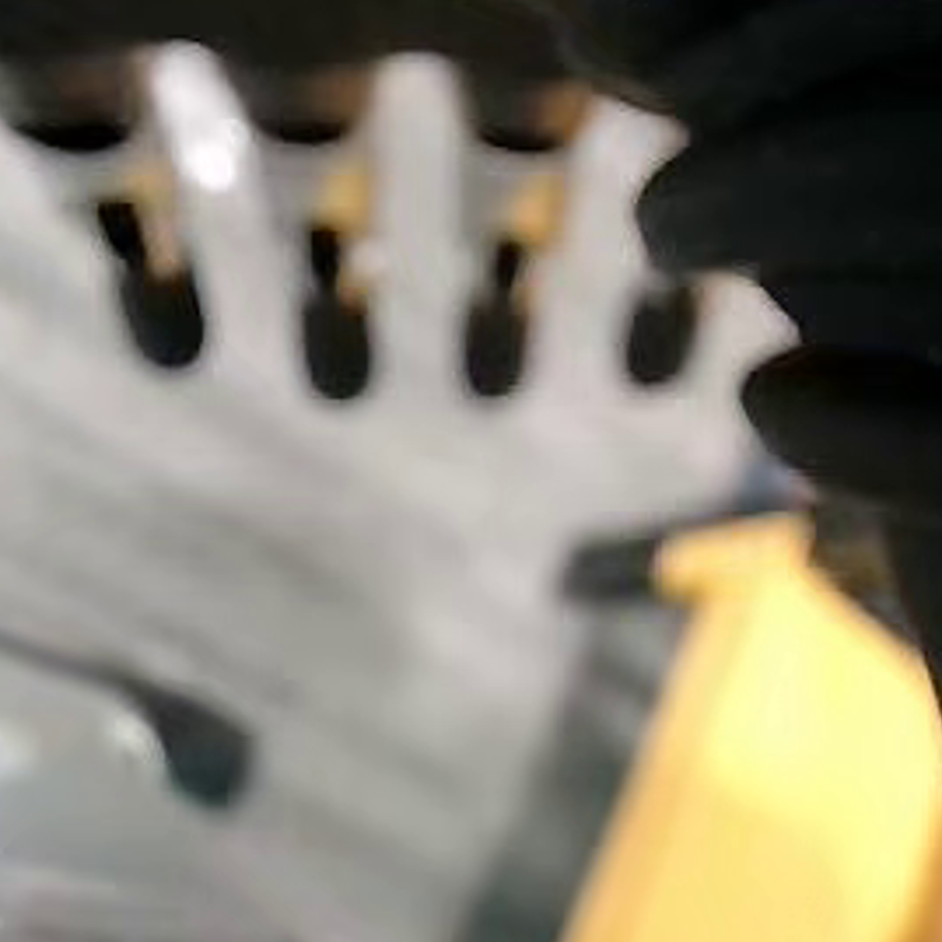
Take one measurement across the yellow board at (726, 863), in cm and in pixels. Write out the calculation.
Real span ≈ 16.6 cm
Endpoints: (608, 832), (926, 917)
Apparent span = √((926 − 608)² + (917 − 832)²) = 329 px
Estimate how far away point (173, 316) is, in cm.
15.4
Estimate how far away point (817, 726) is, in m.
0.503
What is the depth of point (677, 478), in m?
0.731
